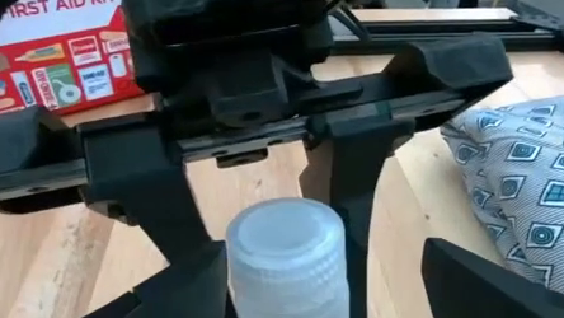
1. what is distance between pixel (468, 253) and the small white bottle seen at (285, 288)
around 4.4 centimetres
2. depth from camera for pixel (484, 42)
around 13.1 centimetres
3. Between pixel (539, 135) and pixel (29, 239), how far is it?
around 37.1 centimetres
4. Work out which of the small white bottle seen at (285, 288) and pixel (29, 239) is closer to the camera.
the small white bottle seen at (285, 288)
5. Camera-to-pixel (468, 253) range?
around 9.2 centimetres
